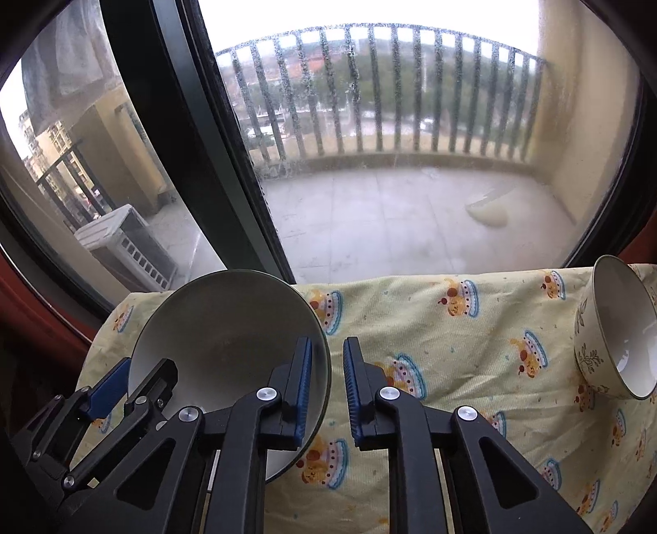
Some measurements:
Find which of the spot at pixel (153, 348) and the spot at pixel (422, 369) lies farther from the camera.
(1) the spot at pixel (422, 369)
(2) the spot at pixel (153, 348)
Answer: 1
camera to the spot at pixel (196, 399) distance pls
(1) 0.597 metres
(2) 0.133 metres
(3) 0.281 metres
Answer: 2
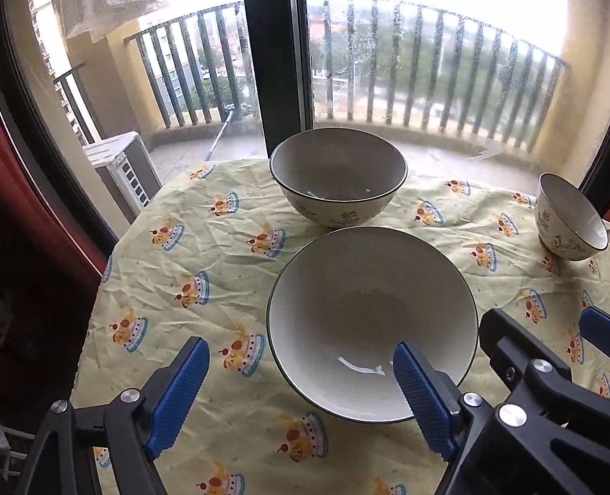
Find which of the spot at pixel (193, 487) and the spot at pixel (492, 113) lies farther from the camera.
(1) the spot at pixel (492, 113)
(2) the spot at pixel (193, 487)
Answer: 1
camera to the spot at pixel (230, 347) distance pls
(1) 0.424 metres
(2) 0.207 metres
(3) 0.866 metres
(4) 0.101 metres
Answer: 2
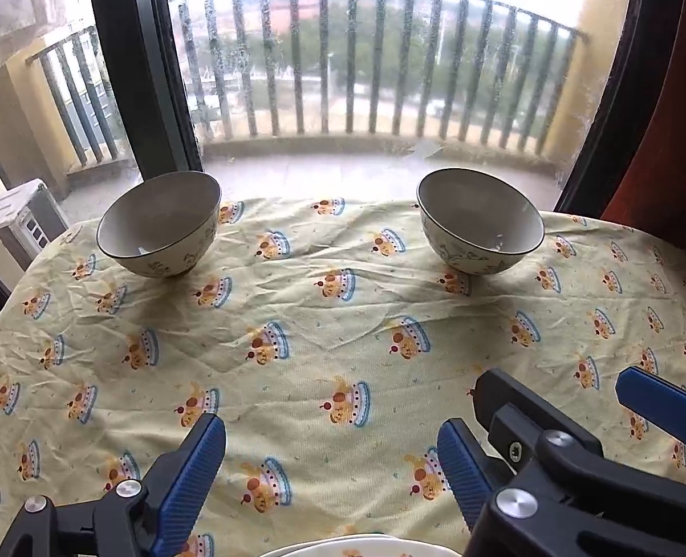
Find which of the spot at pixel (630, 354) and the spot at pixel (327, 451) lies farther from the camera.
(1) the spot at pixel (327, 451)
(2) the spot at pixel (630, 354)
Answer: 2
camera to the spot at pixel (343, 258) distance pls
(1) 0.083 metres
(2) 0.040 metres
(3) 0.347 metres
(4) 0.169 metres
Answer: 3
